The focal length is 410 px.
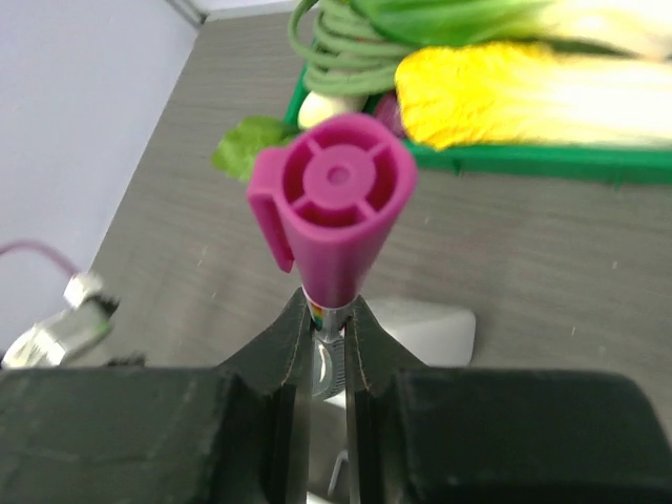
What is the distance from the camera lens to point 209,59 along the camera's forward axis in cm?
65.5

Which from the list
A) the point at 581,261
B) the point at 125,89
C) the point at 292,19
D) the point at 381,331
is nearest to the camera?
the point at 381,331

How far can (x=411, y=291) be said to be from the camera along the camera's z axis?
0.373 meters

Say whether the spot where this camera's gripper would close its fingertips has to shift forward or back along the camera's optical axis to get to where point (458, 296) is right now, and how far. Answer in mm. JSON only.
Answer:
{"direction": "forward", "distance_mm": 201}

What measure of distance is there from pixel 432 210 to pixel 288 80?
289 mm

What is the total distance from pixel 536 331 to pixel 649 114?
0.164 m

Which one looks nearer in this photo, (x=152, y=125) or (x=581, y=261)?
(x=581, y=261)

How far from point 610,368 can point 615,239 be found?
0.308 feet

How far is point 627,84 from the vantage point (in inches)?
10.40

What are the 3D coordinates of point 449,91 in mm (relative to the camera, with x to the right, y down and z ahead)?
(80, -113, 290)

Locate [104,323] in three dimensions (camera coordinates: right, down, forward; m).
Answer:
(-0.157, 0.049, 0.274)

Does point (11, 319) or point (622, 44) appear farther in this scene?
point (11, 319)

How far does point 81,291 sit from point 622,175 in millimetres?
395

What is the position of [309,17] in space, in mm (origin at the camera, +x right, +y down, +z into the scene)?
(-39, -321, 559)

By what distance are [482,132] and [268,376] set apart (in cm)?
27.6

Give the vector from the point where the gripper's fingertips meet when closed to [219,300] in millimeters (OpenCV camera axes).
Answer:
(-137, 41, 339)

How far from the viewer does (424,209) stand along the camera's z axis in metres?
0.389

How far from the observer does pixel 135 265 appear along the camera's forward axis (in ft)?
1.945

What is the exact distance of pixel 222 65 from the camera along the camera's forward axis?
62.9 centimetres

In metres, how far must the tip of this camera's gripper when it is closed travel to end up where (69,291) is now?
0.232

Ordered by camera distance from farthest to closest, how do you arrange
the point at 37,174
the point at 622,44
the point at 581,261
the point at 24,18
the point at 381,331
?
the point at 37,174 > the point at 24,18 > the point at 581,261 > the point at 622,44 > the point at 381,331

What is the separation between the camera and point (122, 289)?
0.593 m

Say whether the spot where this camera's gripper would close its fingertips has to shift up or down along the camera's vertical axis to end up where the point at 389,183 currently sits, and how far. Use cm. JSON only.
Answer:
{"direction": "up", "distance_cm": 2.6}

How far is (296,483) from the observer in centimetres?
8.1

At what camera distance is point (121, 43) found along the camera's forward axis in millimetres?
655

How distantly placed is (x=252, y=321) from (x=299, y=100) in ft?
0.799

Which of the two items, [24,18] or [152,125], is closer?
[24,18]
